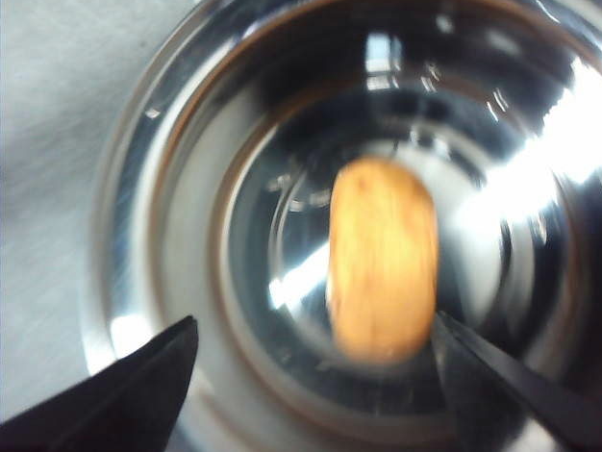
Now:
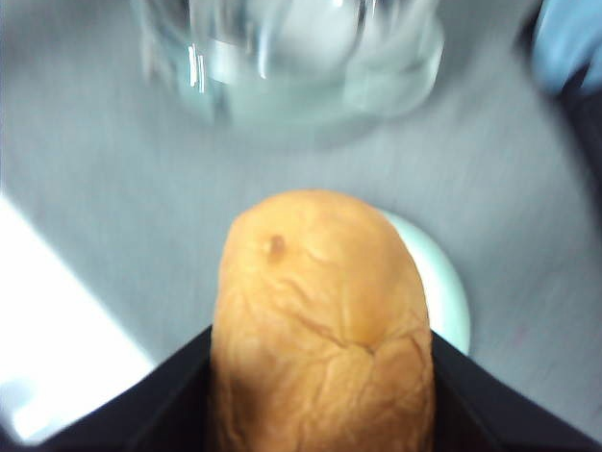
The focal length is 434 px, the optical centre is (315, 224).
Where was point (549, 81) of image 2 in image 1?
out of view
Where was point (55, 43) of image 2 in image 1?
[46, 200]
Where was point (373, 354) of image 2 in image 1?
moved
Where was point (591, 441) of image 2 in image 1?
on the gripper
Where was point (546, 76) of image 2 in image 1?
out of view
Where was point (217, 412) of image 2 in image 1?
on the gripper
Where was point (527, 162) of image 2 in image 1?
out of view
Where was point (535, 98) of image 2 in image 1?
out of view
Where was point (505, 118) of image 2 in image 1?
out of view
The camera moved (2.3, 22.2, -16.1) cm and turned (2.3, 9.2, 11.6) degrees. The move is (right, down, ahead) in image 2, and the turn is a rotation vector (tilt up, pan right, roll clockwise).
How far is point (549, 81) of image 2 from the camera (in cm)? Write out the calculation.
Same point in image 1: out of view, so can't triangulate
Depth by eye: about 41.1 cm
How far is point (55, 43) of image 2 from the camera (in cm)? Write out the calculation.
Same point in image 1: (46, 200)
Lens distortion: small
Corrected for the turn = (46, 200) rotated by (-2.3, -9.2, -11.6) degrees = (-59, 285)
Disparity in y = 285 - 43 = 242 px
Pixels from centre = 285 - 224 = 61 px
Depth = (focal length * move down - pixels from centre * move ahead) / disparity = (434 * 22.2 - 61 * (-16.1)) / 242 = (9634.8 - (-982.1)) / 242 = 10616.9 / 242 = 43.9 cm
